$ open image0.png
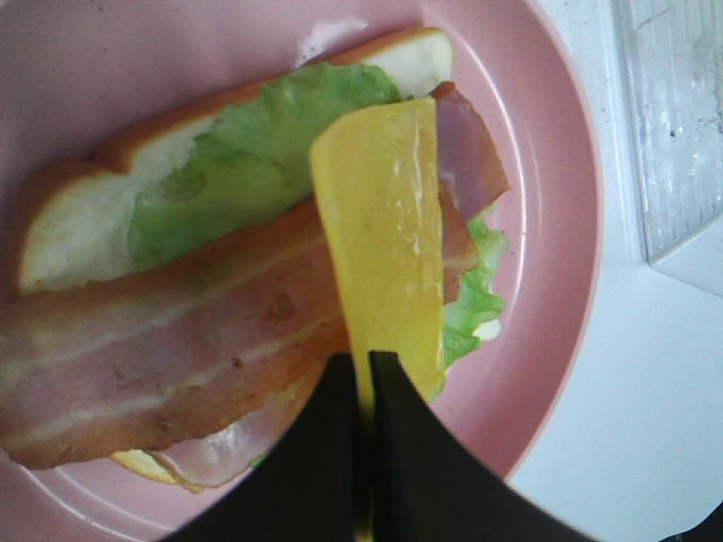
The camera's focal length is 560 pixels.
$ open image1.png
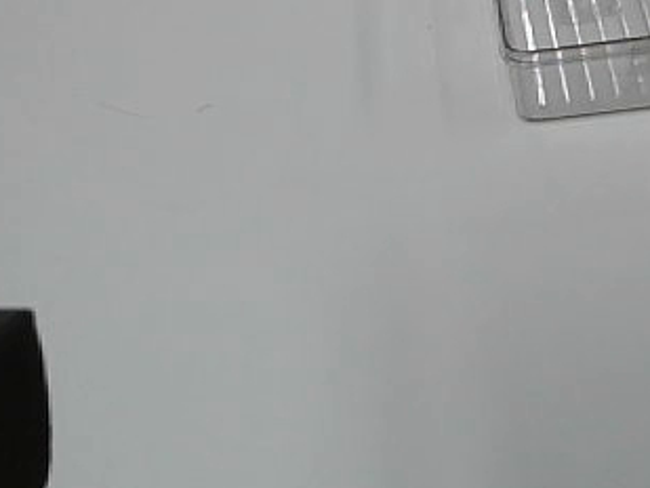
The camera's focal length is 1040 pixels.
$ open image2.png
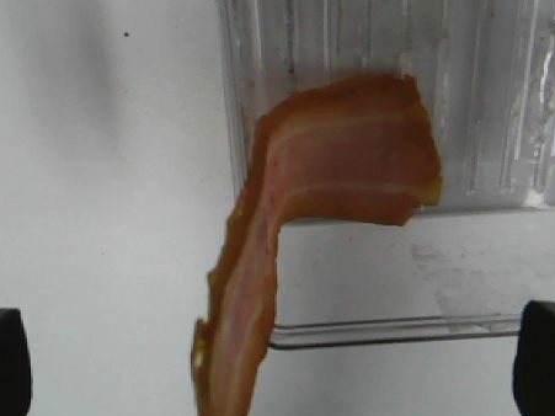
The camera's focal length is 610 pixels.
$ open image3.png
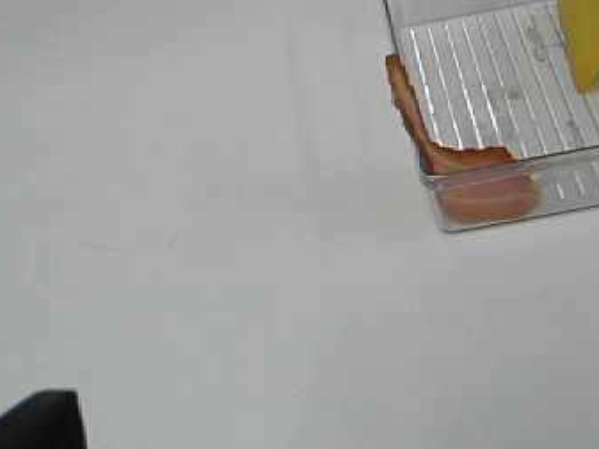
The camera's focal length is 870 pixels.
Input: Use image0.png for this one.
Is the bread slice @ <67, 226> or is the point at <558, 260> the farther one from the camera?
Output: the point at <558, 260>
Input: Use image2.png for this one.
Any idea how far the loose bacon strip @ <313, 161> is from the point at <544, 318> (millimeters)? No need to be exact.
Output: 83 mm
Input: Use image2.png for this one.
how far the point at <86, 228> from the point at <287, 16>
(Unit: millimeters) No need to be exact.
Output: 93 mm
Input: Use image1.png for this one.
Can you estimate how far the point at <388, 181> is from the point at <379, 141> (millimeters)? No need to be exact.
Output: 22 mm
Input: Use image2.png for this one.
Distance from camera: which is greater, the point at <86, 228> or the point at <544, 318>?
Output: the point at <86, 228>
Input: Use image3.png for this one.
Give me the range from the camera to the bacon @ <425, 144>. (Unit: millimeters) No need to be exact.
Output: 426 mm
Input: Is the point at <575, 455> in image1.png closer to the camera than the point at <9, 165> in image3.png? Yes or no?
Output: yes
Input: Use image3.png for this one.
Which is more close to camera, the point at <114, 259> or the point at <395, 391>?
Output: the point at <395, 391>
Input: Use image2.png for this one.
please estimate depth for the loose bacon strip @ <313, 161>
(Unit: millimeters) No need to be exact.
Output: 178 mm
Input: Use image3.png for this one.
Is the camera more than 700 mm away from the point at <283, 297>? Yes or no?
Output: no
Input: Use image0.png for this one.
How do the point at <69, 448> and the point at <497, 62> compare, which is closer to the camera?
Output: the point at <69, 448>
